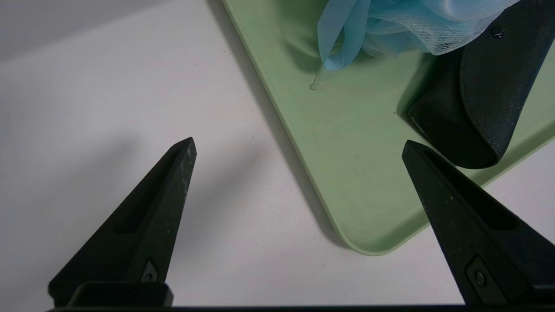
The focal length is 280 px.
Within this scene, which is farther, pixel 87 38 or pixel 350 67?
pixel 350 67

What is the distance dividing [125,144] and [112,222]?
0.371 feet

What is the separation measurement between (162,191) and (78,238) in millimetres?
121

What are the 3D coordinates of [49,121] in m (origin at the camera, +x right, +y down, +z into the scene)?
(-0.136, -0.021, 0.165)

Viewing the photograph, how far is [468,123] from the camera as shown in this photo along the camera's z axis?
199 mm

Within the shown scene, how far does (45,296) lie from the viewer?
16.0cm

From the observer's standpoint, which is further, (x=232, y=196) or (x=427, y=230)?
(x=427, y=230)

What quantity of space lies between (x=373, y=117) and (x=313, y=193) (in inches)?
2.97

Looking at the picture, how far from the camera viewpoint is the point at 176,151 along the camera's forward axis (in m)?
0.11

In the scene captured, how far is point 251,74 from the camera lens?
0.644ft

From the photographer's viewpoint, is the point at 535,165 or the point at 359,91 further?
the point at 535,165

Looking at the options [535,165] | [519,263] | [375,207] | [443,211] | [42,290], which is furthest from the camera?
[535,165]

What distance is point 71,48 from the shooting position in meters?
0.17

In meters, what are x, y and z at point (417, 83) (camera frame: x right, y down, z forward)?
(0.115, -0.061, 0.227)

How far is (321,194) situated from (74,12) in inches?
7.70

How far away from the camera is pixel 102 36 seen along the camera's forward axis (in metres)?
0.17

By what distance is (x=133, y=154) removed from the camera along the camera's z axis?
0.575ft

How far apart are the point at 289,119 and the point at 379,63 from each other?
88 millimetres

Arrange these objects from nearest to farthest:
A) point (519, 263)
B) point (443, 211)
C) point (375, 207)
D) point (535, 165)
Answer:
point (519, 263), point (443, 211), point (375, 207), point (535, 165)

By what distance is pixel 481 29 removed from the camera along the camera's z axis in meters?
0.17

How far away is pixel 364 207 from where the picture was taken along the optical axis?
210 mm

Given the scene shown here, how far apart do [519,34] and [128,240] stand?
11.06 inches

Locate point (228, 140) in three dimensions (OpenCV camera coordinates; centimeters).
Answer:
(-3.3, -1.2, 19.0)
